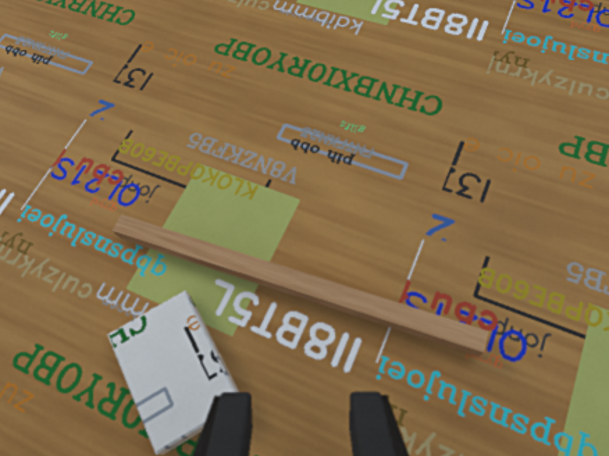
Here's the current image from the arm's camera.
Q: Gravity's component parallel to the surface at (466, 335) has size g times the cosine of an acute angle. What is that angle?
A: 90 deg
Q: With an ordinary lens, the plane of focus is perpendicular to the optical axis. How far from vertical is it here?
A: 65 deg
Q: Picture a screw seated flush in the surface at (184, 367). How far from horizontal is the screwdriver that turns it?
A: 90 deg
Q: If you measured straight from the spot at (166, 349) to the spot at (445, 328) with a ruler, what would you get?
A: 107 millimetres
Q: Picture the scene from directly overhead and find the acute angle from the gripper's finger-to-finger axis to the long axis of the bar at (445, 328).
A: 20 deg
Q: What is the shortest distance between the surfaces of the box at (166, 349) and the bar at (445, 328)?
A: 14 millimetres
